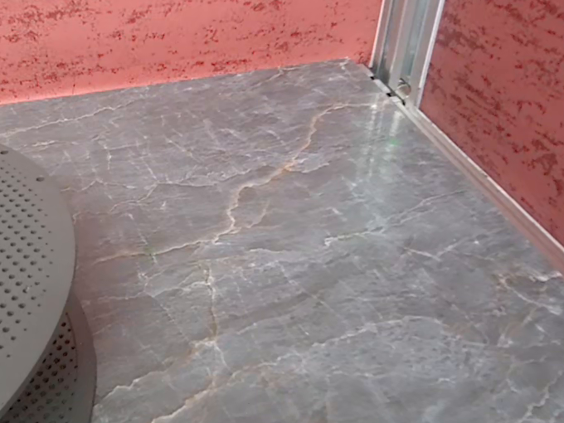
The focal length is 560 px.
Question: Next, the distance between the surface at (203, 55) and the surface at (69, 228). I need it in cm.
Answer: 30.1cm

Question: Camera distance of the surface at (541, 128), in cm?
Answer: 41.1cm

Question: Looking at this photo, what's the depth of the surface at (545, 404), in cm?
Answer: 25.6cm

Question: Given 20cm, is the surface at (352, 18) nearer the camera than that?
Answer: nope

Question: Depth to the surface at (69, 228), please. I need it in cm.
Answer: 20.3cm

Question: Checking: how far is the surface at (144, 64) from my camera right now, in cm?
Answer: 45.7cm

